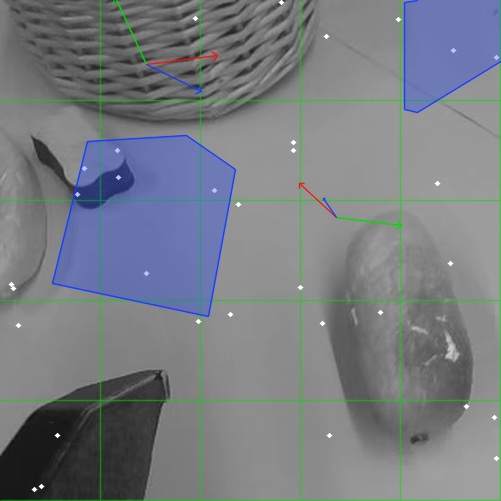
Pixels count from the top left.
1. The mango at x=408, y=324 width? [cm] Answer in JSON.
{"result_cm": 5.0}
